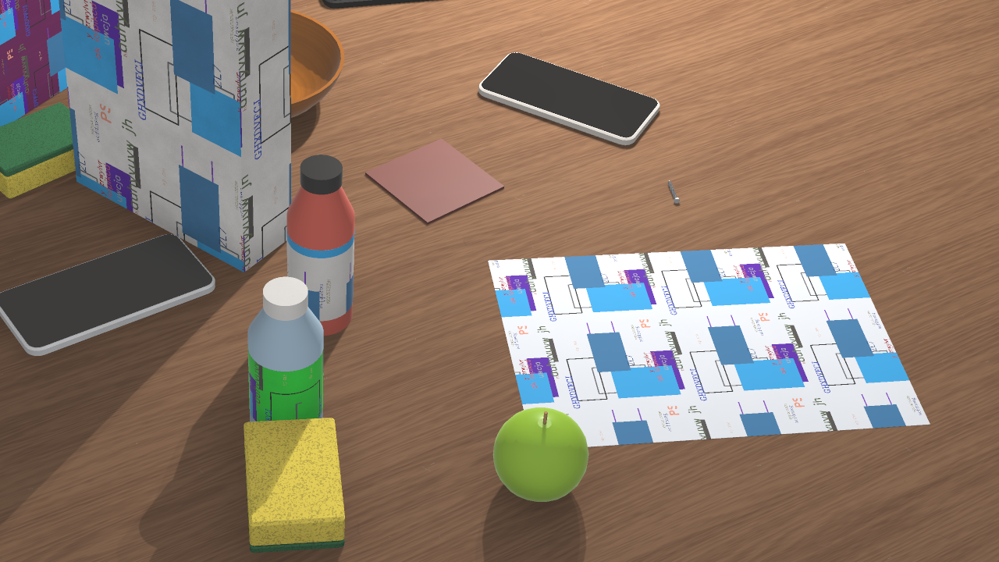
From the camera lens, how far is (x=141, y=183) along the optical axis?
143.6 cm

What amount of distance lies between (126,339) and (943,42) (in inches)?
33.44

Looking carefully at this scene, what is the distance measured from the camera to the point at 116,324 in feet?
4.449

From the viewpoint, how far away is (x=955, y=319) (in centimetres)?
143.6

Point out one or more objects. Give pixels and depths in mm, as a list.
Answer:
- phone [104,294]: 1375 mm
- sponge [293,485]: 1213 mm

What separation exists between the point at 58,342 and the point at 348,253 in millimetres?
221

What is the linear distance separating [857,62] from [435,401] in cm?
61.4

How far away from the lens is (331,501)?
1.205 meters

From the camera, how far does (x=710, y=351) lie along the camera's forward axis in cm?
138.7

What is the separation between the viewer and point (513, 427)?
48.56 inches

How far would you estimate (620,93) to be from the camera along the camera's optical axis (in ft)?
5.342

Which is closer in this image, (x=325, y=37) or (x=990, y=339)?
(x=990, y=339)

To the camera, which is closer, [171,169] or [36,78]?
[171,169]

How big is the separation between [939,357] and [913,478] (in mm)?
137

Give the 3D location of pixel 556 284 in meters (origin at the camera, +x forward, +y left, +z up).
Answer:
(1.434, -0.045, -0.003)

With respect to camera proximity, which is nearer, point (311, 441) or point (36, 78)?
point (311, 441)

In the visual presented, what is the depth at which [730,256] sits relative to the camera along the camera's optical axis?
147.6 centimetres

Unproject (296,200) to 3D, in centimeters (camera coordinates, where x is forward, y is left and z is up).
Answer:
(131.0, 14.5, 5.7)
